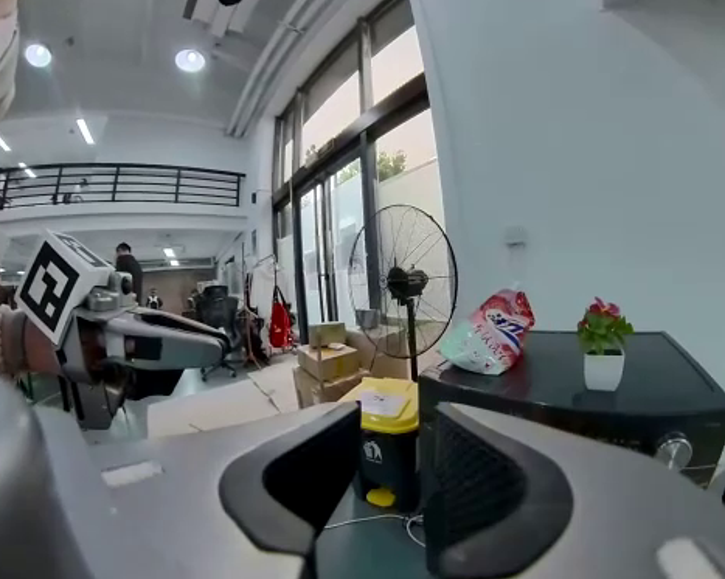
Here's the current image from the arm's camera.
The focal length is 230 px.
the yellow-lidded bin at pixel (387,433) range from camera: 774 millimeters
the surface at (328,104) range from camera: 2530 millimeters
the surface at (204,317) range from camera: 2484 millimeters
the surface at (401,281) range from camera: 1130 millimeters
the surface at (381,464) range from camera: 842 millimeters
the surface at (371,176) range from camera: 2033 millimeters
